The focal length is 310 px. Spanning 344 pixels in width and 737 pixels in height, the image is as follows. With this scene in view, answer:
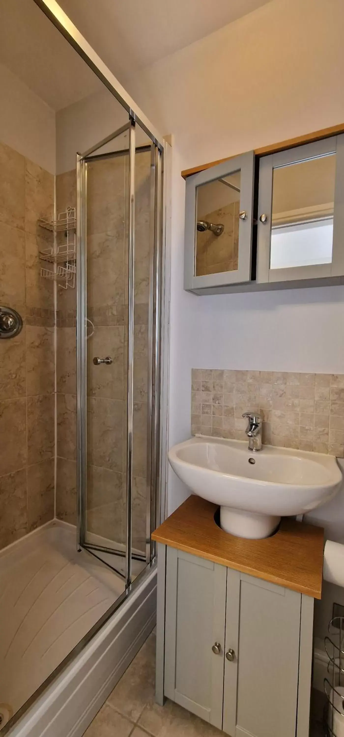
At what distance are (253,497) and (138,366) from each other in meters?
0.75

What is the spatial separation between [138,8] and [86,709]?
2.45 metres

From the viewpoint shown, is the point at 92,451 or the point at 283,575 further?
the point at 92,451

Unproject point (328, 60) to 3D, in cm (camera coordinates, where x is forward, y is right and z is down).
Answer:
(107, 54, -106)

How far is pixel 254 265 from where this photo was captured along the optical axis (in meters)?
1.10

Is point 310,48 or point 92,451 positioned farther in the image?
point 92,451

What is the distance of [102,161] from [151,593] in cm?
199

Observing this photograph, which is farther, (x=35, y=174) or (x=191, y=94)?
(x=35, y=174)

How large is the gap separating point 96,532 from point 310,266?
158cm

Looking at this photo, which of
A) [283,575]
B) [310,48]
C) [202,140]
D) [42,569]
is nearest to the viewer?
[283,575]

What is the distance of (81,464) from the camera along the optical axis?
5.51 feet

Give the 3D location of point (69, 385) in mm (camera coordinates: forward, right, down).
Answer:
(1780, -587, 98)

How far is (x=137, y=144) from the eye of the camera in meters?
1.32

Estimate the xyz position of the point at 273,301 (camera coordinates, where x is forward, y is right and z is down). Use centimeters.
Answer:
(120, 39, -26)

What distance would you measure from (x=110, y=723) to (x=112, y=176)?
6.81ft

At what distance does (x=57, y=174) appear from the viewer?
69.1 inches

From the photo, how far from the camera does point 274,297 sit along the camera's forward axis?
1.20m

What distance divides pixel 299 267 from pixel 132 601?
1384 millimetres

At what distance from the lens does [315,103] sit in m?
1.10

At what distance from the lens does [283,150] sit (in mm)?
1028

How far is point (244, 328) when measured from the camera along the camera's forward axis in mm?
1266

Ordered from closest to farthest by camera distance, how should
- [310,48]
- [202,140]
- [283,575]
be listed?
1. [283,575]
2. [310,48]
3. [202,140]

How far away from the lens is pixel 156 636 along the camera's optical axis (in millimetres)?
1024
